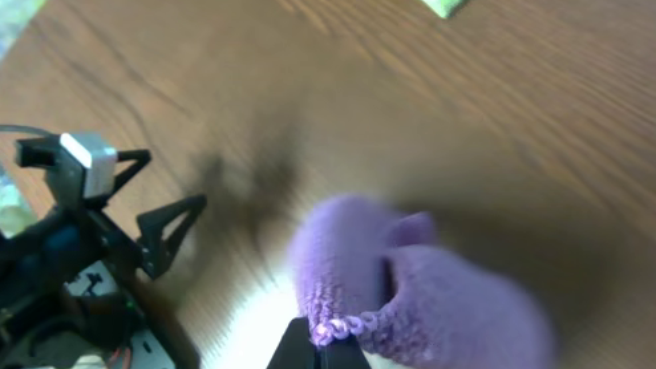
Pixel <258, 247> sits 48 centimetres from the camera.
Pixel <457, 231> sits 41 centimetres from the camera.
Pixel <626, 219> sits 37 centimetres from the camera.
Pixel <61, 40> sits 69 centimetres from the camera.
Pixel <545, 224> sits 39 centimetres from the camera.
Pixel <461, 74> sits 45 centimetres from the camera.
